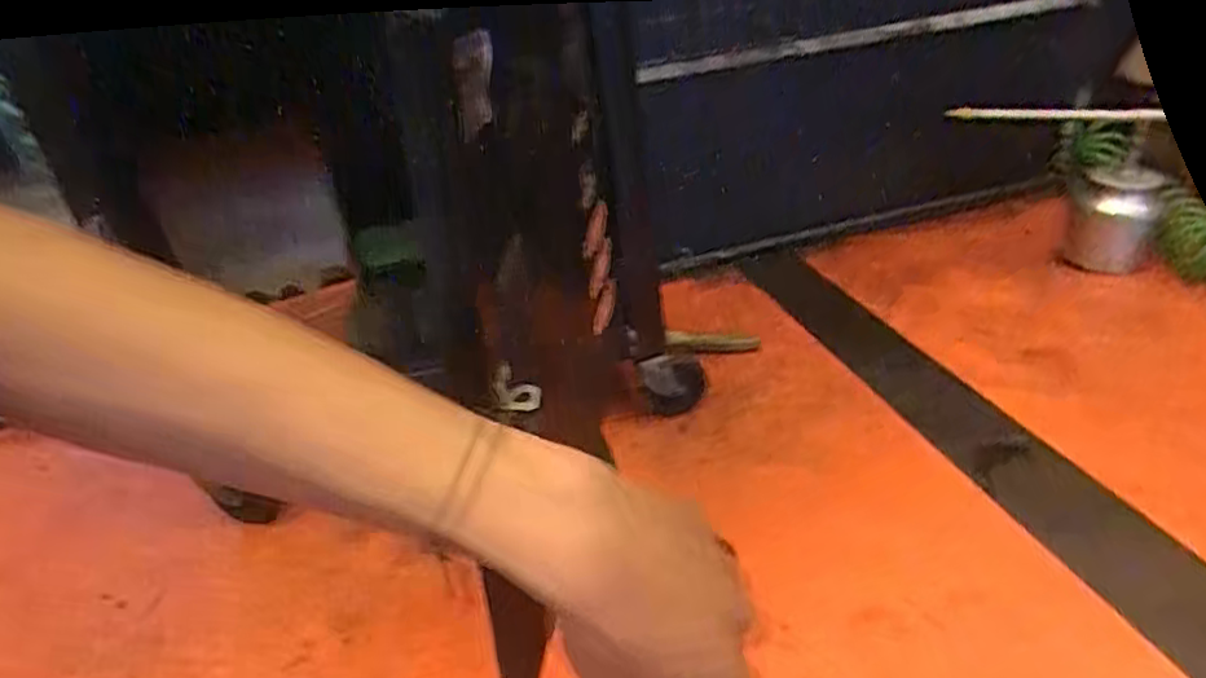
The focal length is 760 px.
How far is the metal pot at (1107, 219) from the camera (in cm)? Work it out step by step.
Opposite edges: (1111, 167), (1111, 274)
Actual size ≈ 15.1 cm
Apparent size = 274 − 167 = 107 px
Depth = focal length × actual size / apparent size = 760 × 15.1 / 107 = 107.3 cm
